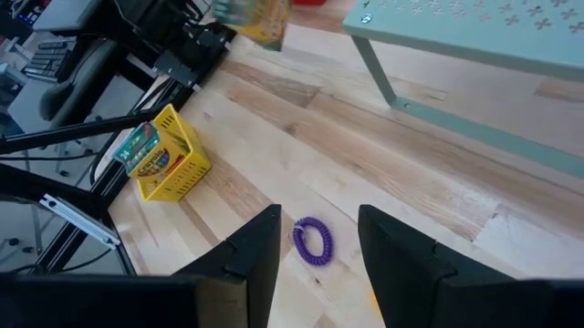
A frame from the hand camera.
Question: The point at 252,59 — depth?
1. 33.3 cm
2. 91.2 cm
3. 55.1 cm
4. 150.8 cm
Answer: 3.

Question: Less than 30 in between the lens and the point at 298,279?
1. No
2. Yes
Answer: 2.

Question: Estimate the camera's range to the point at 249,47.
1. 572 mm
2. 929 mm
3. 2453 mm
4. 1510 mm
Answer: 1.

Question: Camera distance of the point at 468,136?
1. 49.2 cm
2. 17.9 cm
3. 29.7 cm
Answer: 3.

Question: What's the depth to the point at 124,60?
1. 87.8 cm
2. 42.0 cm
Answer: 1.

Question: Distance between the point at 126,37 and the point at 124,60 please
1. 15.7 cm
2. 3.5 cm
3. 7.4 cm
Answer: 3.

